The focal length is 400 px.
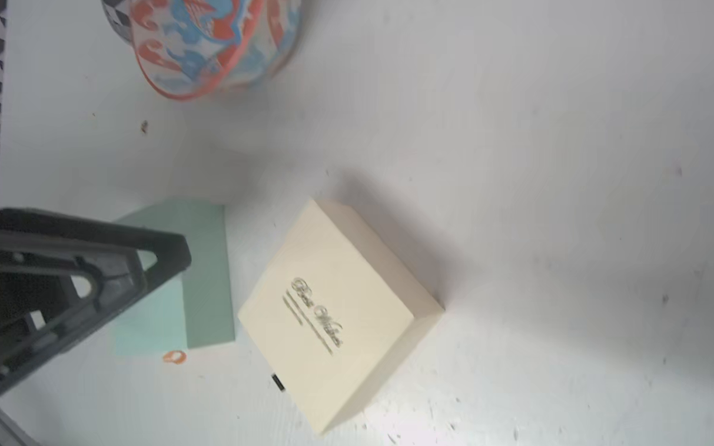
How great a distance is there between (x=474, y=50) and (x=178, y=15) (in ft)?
0.603

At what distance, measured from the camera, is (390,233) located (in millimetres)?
199

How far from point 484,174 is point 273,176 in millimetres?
123

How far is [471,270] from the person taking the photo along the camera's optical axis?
0.178 m

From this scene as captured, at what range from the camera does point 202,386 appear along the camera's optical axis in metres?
0.259

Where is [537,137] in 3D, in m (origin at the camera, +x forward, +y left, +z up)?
(0.170, -0.075, 0.032)

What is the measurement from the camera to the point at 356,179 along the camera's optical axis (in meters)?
0.212

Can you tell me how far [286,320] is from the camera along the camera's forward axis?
0.192 m

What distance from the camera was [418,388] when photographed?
185mm

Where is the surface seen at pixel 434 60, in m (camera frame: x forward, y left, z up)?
(0.197, -0.037, 0.071)

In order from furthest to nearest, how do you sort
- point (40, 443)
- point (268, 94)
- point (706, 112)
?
point (40, 443)
point (268, 94)
point (706, 112)

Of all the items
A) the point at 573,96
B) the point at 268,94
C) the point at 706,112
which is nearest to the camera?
the point at 706,112

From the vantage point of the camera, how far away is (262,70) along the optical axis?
224 mm

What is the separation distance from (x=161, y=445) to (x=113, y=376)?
7.7 cm

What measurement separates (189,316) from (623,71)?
239mm

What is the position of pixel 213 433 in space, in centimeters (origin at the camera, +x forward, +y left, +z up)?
(25.1, 9.6, -13.2)

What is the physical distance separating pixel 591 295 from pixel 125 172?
0.331 meters

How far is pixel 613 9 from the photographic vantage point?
0.162 meters

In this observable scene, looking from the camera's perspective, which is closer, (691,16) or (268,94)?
(691,16)

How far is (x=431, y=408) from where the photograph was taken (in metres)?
0.181

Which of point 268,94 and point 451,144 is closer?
point 451,144

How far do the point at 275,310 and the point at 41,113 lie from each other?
0.395 meters

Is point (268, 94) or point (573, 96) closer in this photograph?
point (573, 96)
